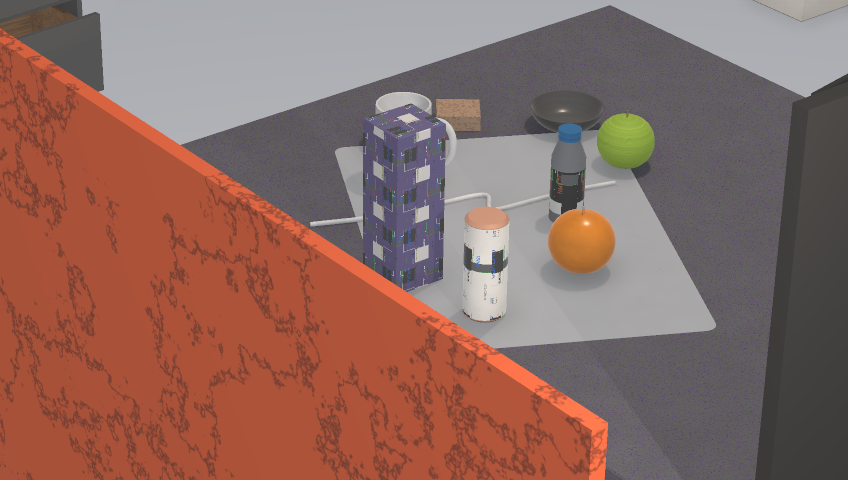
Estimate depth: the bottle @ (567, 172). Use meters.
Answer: Roughly 3.04 m from the viewpoint.
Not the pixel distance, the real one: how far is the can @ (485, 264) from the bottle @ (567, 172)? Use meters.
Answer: My estimate is 0.27 m.
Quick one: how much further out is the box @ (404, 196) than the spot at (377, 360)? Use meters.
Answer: by 0.44 m
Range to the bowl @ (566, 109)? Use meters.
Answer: 3.36 m or so.
